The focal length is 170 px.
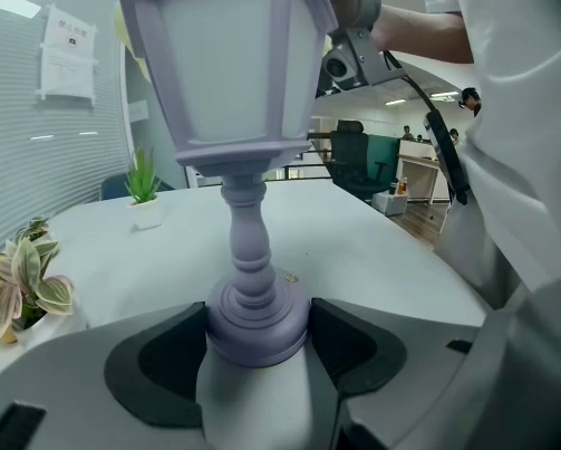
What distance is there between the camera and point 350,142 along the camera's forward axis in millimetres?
1787

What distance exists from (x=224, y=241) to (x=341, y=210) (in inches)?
8.18

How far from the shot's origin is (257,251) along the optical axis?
0.277ft

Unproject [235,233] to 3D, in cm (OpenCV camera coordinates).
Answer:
(-2.1, 0.4, 7.9)

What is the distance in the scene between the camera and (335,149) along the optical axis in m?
1.786

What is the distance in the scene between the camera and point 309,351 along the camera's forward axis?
0.311 ft

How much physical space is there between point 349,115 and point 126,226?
383.4 cm

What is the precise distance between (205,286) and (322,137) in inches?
93.20

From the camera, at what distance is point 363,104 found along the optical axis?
279.4 cm

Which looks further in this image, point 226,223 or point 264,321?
point 226,223

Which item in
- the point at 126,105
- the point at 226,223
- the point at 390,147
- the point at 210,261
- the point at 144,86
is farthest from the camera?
the point at 390,147

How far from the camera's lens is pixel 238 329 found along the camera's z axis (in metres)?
0.082

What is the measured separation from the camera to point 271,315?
87 millimetres

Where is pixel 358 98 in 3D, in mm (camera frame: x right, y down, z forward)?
(1631, -2486, 2764)

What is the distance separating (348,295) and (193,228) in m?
0.224

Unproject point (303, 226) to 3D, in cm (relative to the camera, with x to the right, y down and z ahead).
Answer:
(3.4, 0.2, 24.5)

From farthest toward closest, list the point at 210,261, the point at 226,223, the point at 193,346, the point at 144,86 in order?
the point at 144,86
the point at 226,223
the point at 210,261
the point at 193,346

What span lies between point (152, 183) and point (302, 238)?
0.252 metres

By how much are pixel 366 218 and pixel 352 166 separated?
185.1 centimetres

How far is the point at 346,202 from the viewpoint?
0.328m

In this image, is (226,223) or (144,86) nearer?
(226,223)

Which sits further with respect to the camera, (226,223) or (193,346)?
(226,223)

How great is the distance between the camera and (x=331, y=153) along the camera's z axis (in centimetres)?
182.3
